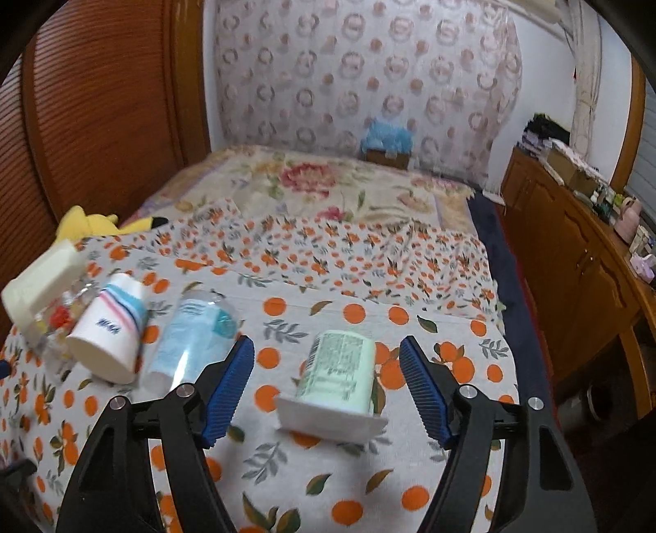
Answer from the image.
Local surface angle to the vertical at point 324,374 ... 75 deg
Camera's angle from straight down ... 46 deg
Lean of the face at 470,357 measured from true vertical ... 90 deg
